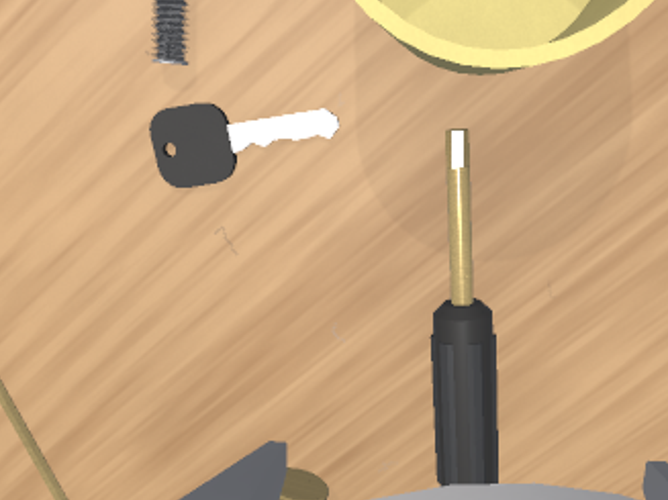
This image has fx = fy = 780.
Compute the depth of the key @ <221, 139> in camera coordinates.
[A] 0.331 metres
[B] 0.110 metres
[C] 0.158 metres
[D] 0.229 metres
[D]
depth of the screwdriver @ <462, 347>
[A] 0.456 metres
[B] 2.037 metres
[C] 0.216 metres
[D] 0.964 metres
[C]
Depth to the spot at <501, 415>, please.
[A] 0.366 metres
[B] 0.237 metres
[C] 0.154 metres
[B]
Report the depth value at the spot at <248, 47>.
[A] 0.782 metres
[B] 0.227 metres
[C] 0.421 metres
[B]
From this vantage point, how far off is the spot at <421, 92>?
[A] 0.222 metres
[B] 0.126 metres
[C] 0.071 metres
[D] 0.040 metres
[A]
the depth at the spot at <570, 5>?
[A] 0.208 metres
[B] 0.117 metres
[A]
